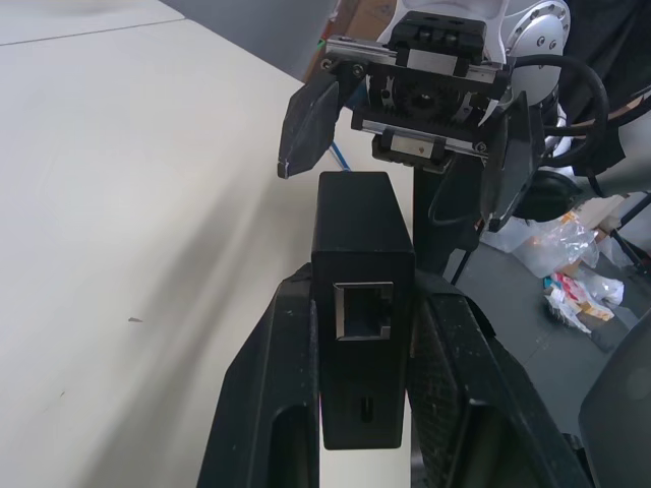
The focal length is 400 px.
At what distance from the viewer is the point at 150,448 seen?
0.158 m

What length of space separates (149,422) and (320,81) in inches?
6.14

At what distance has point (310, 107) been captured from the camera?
0.150m

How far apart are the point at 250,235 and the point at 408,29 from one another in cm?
17.0

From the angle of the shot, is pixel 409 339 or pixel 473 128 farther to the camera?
pixel 473 128

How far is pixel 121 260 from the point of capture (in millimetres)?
216

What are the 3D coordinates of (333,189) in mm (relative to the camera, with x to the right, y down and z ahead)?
(2, -15, 107)

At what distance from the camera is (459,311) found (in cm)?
7.1

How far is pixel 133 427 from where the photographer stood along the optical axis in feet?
0.529

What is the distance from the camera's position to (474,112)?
0.565 feet

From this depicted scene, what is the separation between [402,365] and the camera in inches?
3.33

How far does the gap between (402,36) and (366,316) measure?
0.410 ft

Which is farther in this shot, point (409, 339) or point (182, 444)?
point (182, 444)

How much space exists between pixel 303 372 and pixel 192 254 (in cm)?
19.9

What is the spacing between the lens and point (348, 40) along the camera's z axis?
0.167 metres

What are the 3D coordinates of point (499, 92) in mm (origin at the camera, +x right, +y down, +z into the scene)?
(70, -62, 160)

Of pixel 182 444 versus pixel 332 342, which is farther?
pixel 182 444

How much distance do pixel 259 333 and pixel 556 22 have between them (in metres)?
0.256

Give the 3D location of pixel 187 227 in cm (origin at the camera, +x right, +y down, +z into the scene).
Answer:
(-8.9, -1.2, 26.0)

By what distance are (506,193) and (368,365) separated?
8.6 centimetres

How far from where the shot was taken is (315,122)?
0.505 ft
